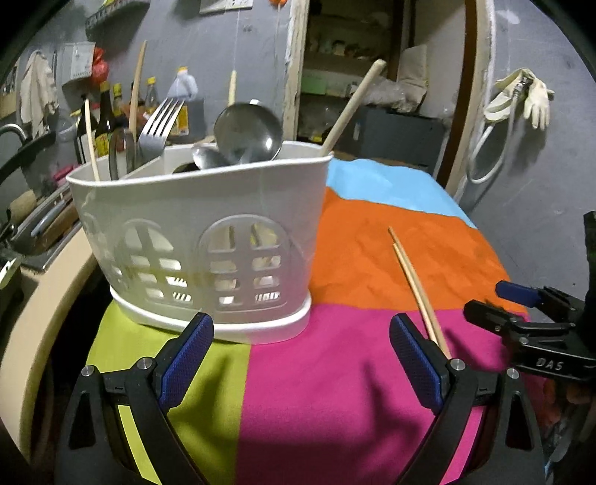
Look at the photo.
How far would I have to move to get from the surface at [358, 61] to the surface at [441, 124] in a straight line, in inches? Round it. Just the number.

41

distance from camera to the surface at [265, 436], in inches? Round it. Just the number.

4

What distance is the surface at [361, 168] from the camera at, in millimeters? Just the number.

413

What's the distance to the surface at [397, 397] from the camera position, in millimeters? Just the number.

128

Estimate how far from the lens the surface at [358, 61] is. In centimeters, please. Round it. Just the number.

139

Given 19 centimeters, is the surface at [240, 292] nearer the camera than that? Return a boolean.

true

